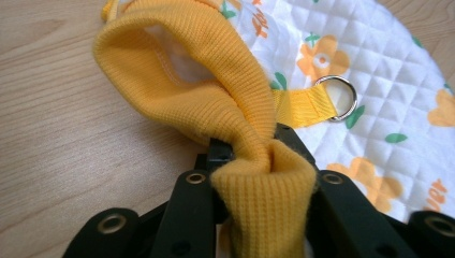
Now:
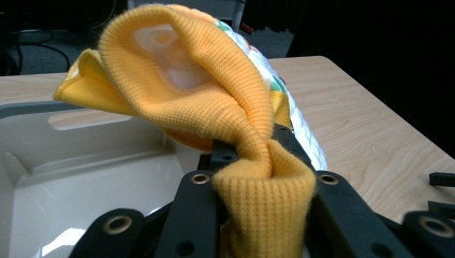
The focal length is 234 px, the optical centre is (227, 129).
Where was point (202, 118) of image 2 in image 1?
moved
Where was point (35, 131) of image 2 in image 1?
out of view
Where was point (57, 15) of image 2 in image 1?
out of view
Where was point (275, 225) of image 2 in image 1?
moved
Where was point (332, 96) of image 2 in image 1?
out of view
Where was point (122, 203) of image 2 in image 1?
out of view
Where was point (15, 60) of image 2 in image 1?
out of view
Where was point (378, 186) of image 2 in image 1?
out of view
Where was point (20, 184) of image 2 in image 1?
out of view
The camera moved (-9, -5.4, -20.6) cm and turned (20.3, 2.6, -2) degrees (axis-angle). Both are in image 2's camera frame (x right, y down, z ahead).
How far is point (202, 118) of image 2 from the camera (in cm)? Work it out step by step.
In image 1: it moved, so can't triangulate
Depth by eye ≈ 9.2 cm
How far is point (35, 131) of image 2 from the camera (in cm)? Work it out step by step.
In image 1: out of view, so can't triangulate
Depth by eye ≈ 23.2 cm
